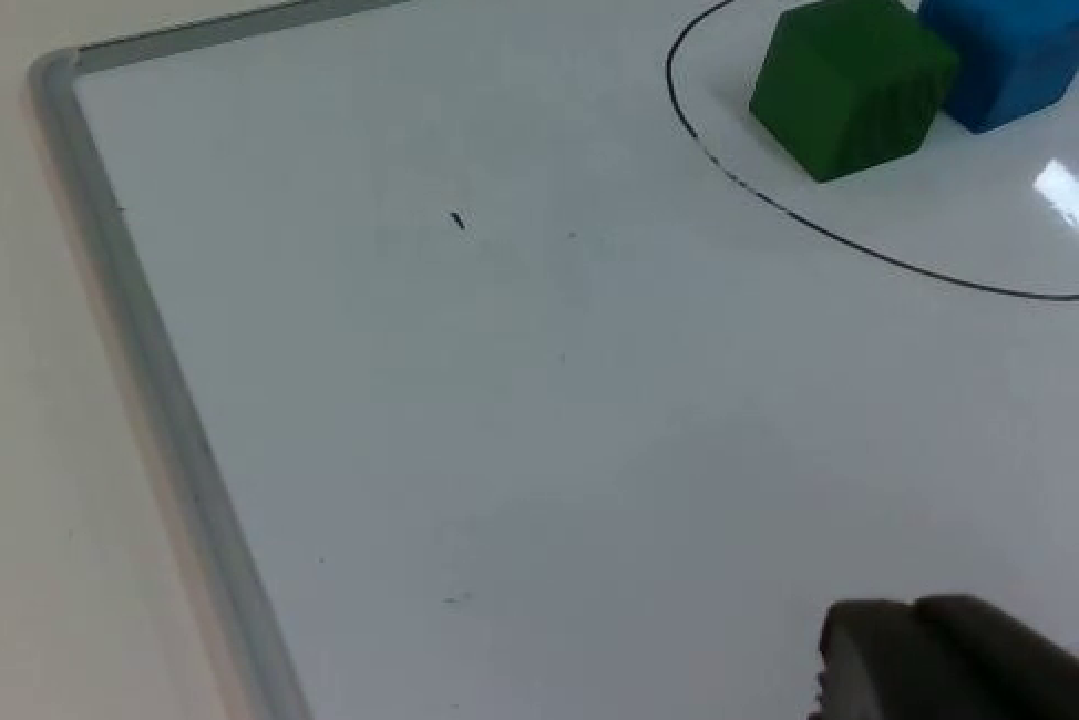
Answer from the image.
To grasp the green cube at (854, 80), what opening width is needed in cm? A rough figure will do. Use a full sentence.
Width-wise, the green cube at (854, 80) comes in at 8 cm.

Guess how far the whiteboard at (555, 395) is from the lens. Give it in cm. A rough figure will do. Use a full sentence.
Looking through the camera, the whiteboard at (555, 395) is about 47 cm away.

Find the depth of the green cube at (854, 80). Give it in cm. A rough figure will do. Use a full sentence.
In this image, the depth of the green cube at (854, 80) is roughly 51 cm.

